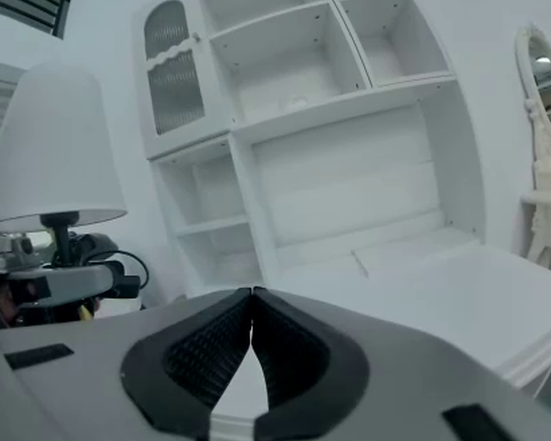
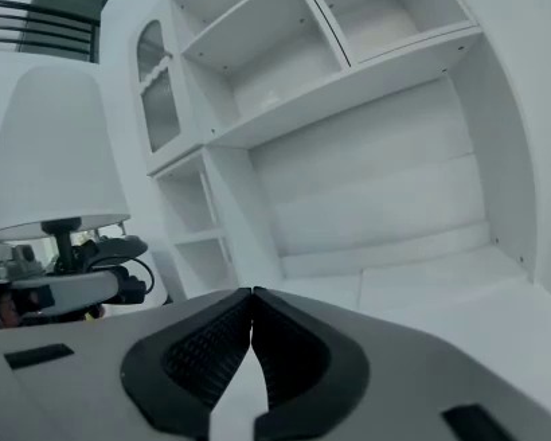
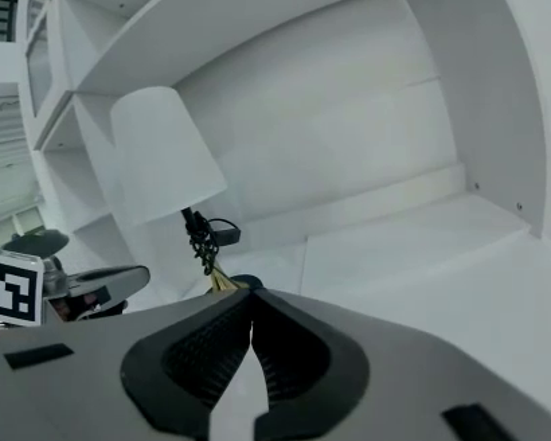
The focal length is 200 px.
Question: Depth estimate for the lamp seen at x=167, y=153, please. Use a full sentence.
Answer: Relative to the camera, the lamp seen at x=167, y=153 sits at a depth of 0.224 metres.

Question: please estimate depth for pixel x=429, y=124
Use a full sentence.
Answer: In camera coordinates, pixel x=429, y=124 has a depth of 0.359 metres.

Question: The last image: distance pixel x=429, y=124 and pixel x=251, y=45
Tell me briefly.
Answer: Straight-line distance, pixel x=429, y=124 to pixel x=251, y=45: 0.439 metres.

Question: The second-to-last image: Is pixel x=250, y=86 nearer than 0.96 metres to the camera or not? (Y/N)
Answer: Y.

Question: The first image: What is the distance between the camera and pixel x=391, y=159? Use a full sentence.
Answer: The camera depth at pixel x=391, y=159 is 0.697 metres.

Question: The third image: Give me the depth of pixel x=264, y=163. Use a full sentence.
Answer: Looking through the camera, pixel x=264, y=163 is about 0.475 metres away.

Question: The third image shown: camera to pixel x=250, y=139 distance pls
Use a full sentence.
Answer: The picture puts pixel x=250, y=139 at a depth of 0.456 metres.

